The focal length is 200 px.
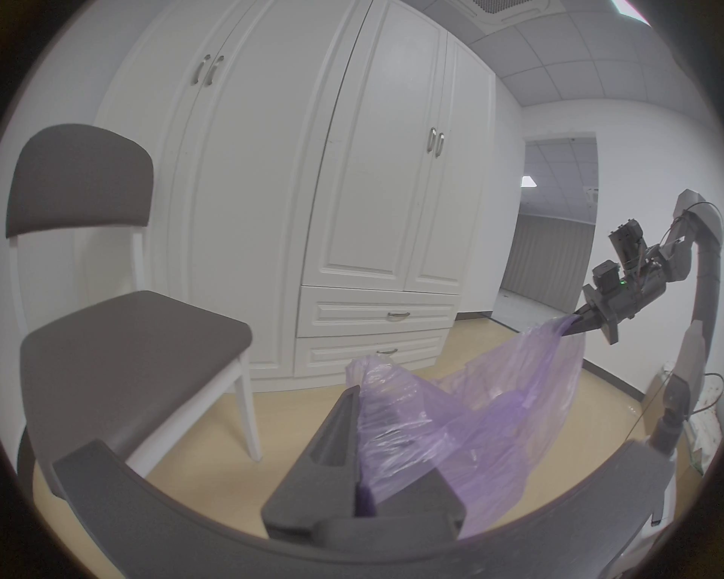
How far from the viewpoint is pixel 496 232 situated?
1.848 metres

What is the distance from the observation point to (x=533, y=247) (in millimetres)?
4643

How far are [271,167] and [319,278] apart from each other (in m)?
0.355

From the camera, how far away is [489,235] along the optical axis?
1.797m

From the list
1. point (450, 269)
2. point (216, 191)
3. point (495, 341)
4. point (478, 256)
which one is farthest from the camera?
point (478, 256)

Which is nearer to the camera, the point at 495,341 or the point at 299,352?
the point at 299,352

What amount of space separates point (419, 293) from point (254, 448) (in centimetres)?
79.2

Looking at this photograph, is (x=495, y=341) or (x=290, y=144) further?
(x=495, y=341)

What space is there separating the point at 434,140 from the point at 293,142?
52.4cm

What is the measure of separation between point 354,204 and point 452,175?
1.533 ft

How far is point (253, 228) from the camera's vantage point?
48.2 centimetres

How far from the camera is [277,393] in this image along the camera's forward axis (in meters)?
0.681

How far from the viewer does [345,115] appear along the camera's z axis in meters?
0.470

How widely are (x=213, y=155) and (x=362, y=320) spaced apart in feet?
2.326

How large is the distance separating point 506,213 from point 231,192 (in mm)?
2556

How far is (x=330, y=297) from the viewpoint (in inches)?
25.44

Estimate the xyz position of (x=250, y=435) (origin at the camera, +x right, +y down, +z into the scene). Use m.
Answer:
(-0.272, 0.356, 0.370)

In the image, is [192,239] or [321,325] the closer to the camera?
[192,239]

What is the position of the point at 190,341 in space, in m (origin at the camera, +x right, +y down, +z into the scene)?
(-0.251, 0.075, 0.223)

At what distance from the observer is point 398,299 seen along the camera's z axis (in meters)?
0.771

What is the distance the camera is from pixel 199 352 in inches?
8.32

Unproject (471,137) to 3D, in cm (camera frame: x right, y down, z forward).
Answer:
(50.2, -70.1, 67.6)

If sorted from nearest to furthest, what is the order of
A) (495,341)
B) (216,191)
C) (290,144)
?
(216,191) < (290,144) < (495,341)
